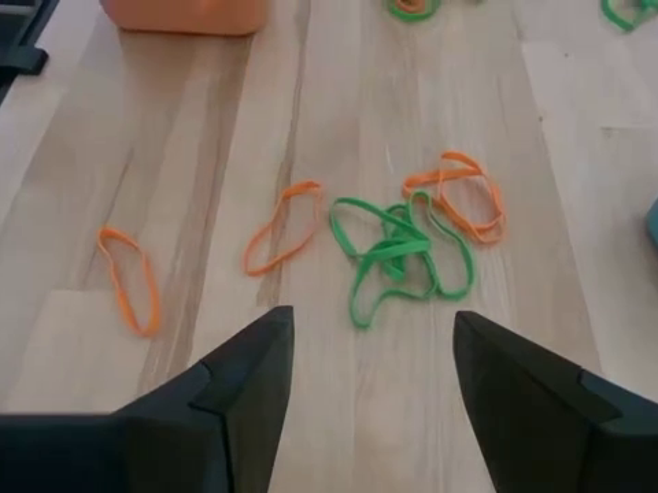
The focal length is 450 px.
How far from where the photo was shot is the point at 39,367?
247mm

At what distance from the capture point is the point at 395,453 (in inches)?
8.91

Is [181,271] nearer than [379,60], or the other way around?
[181,271]

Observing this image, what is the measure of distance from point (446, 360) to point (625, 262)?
5.49 inches

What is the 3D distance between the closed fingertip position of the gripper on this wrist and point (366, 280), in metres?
0.17

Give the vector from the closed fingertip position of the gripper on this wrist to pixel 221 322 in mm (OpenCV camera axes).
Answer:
(-75, 25, 151)

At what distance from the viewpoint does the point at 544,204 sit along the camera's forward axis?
0.30 meters

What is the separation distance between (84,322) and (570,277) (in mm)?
296

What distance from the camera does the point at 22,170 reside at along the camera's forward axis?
1.028 ft

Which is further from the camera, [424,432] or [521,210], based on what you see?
[521,210]

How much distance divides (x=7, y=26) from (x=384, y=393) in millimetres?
434

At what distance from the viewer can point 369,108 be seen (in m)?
0.34

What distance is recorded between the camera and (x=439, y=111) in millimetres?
344

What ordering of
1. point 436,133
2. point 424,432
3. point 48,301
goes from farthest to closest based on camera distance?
1. point 436,133
2. point 48,301
3. point 424,432

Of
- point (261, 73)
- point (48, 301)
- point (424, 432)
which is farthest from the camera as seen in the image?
point (261, 73)

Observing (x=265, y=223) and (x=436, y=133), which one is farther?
(x=436, y=133)

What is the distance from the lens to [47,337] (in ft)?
0.84

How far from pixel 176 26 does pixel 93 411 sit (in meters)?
0.31

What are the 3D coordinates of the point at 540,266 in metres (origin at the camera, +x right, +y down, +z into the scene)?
(0.134, 0.013, 0.279)

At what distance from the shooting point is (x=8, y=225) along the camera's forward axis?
292 millimetres

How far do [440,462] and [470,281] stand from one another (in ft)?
0.34

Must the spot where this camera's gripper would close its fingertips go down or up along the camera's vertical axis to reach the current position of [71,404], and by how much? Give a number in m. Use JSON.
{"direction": "down", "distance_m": 0.066}

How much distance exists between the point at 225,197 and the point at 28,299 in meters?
0.13

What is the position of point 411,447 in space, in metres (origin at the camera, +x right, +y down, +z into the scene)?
(0.043, 0.104, 0.228)

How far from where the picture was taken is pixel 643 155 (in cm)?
32.4

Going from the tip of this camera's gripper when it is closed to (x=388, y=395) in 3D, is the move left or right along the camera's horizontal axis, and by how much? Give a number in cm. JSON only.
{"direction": "right", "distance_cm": 2.0}

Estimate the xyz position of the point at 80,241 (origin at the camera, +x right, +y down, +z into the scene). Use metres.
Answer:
(-0.159, -0.003, 0.286)
